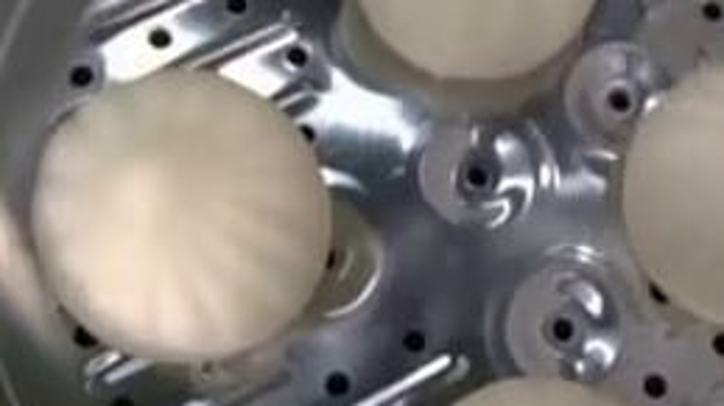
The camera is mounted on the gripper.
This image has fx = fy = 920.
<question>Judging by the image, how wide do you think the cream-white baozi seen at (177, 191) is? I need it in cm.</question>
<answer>7.1 centimeters, roughly.</answer>
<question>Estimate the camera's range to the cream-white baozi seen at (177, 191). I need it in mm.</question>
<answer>I'd estimate 216 millimeters.</answer>
